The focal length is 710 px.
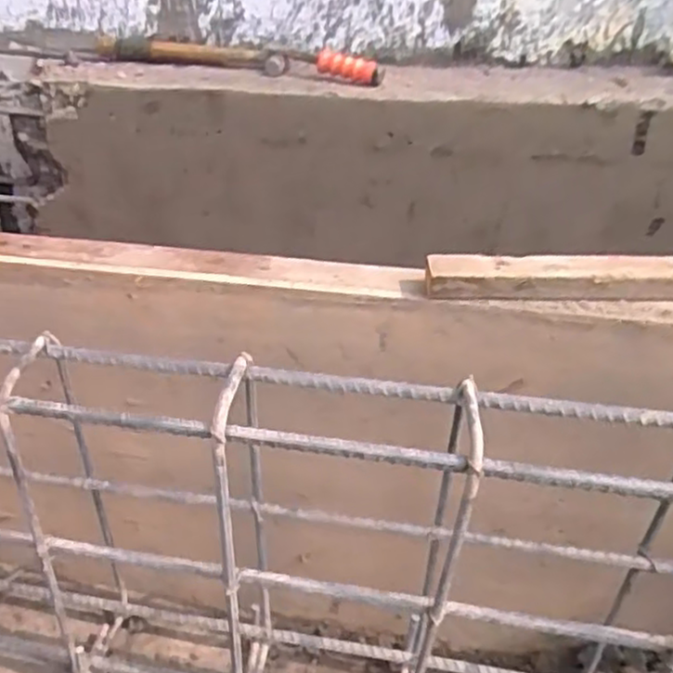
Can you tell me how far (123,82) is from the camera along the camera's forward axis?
1.126 meters

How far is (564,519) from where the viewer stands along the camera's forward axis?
63.6 cm

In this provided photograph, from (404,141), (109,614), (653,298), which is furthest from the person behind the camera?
(404,141)

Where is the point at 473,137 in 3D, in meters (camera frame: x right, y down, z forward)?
(0.181, -0.266, 1.024)

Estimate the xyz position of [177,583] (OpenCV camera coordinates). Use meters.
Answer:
(-0.178, 0.276, 0.755)

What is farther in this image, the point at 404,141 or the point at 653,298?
the point at 404,141

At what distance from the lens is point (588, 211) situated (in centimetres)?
106.4

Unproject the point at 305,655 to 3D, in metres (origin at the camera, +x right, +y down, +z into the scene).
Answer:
(-0.034, 0.334, 0.715)

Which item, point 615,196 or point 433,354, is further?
point 615,196

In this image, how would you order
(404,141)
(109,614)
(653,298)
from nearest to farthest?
(653,298) → (109,614) → (404,141)

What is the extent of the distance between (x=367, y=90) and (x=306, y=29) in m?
0.175

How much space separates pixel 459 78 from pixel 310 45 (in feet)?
0.797

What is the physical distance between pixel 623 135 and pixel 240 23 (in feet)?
2.010

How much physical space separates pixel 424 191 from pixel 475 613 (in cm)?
69.4

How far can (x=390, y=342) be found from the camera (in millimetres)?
569

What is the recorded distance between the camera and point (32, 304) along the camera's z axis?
0.598 metres

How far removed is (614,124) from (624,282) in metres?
0.542

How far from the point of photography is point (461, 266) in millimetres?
540

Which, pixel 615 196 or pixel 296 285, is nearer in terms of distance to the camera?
pixel 296 285

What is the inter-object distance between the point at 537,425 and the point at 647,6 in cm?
76.5

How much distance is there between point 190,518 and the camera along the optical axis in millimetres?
705

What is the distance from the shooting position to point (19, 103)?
1151mm

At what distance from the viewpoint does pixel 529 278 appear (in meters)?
0.534
